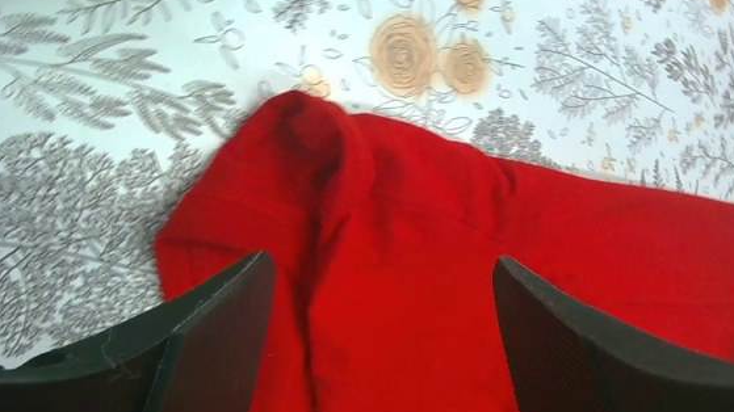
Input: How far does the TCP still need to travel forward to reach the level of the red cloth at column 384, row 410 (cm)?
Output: 0.8
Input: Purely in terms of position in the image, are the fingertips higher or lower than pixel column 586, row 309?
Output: higher
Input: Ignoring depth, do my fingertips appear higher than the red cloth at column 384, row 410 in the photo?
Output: yes
